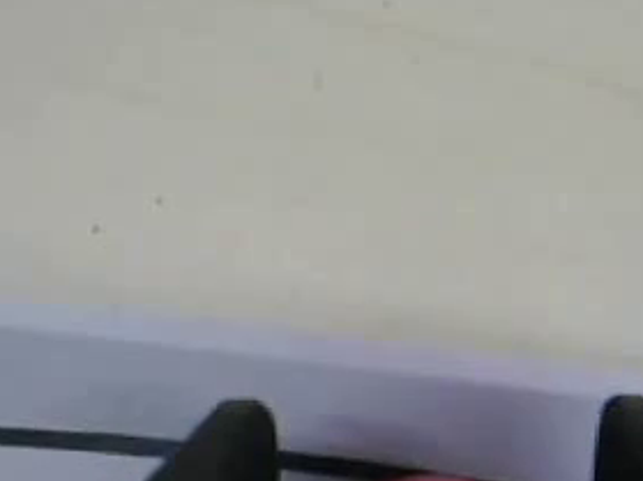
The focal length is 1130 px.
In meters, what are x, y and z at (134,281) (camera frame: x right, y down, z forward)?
(-0.024, 0.005, 0.146)

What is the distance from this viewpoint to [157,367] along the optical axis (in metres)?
0.144

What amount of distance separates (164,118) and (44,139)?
0.016 meters

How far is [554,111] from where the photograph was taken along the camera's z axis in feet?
0.475

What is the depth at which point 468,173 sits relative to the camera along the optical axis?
14.4 centimetres

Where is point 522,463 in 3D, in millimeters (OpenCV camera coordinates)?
(24, 27, 138)

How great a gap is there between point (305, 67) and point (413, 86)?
14 millimetres

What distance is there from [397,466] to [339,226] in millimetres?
31

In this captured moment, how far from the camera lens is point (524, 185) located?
143mm

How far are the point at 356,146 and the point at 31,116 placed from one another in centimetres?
4.2

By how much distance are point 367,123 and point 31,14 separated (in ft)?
0.154

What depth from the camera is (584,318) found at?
140 mm

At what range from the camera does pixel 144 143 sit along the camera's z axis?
0.488 ft

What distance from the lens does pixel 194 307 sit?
5.70 inches

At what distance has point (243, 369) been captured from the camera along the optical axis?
0.143 m

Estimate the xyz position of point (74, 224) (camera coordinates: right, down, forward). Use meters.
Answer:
(-0.031, -0.002, 0.148)

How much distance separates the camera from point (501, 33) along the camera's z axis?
0.147 meters
